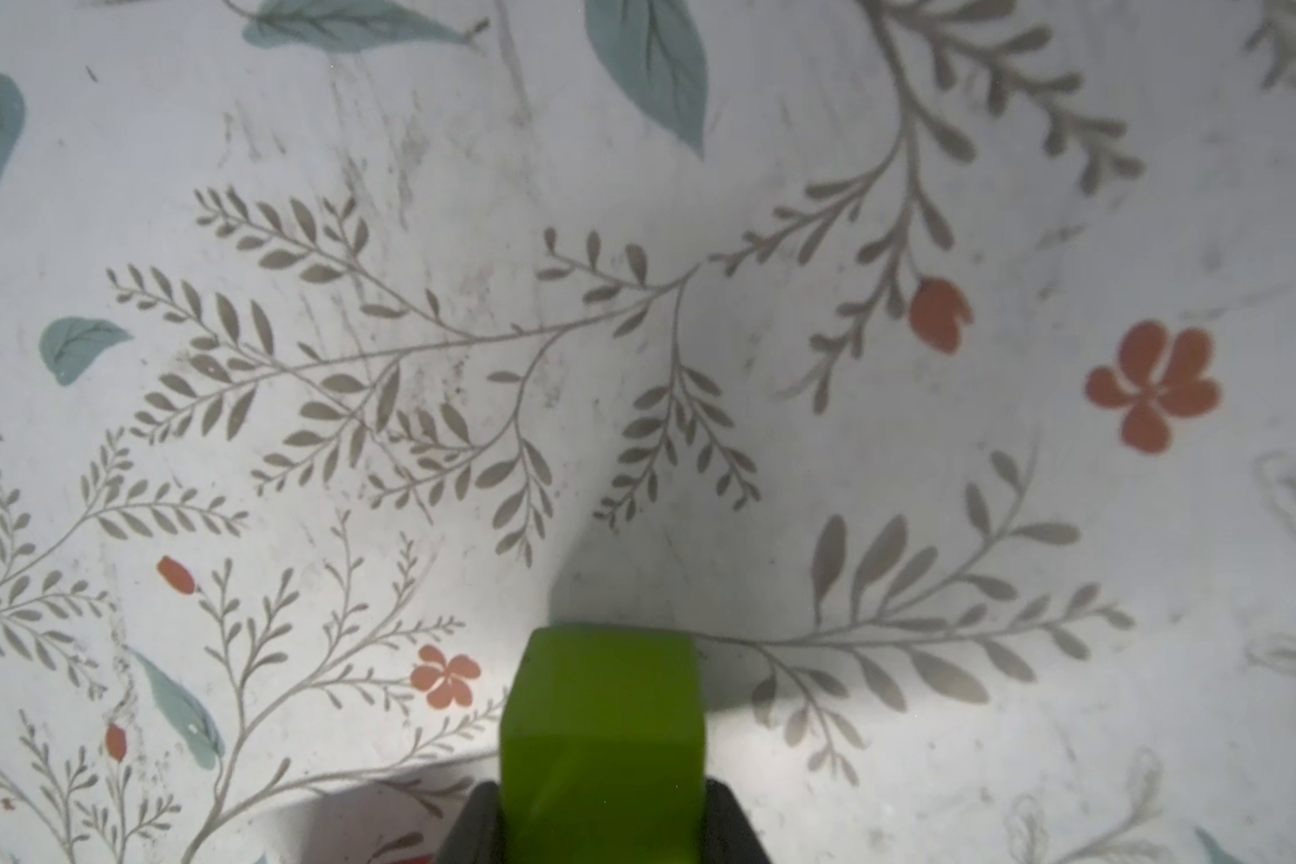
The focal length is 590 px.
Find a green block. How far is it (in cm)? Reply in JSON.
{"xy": [602, 721], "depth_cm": 8.2}
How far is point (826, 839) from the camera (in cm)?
11.2
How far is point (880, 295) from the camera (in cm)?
9.0
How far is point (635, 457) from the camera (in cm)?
10.3
